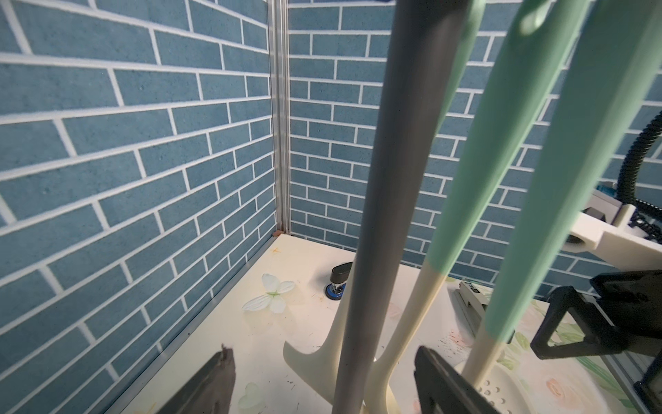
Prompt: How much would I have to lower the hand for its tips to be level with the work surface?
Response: The tips are 282 mm up.

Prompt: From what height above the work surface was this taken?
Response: The camera is at 373 mm.

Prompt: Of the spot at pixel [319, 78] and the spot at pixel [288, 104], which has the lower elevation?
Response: It's the spot at pixel [288, 104].

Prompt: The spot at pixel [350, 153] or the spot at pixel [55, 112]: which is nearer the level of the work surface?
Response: It's the spot at pixel [350, 153].

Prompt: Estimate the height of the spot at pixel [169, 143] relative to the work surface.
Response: Its height is 290 mm.

